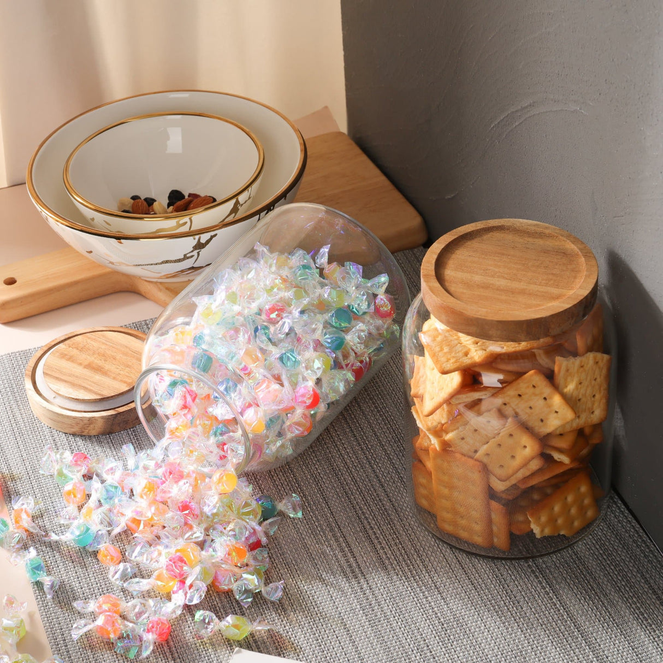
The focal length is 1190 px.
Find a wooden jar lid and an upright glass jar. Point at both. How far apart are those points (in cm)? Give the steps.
Wooden jar lid: pixel (508, 279), depth ≈ 64.1 cm
Upright glass jar: pixel (508, 389), depth ≈ 64.0 cm
Gap across the image ≈ 5.8 cm
Depth gap = 64.1 − 64.0 = 0.1 cm
Straight-line distance = √(gap across the image² + depth gap²) = √(5.8² + 0.1²) = 5.8 cm
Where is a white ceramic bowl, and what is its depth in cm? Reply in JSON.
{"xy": [183, 241], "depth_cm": 81.0}
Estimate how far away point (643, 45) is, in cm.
61.3
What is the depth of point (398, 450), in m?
0.765
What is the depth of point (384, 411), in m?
0.793
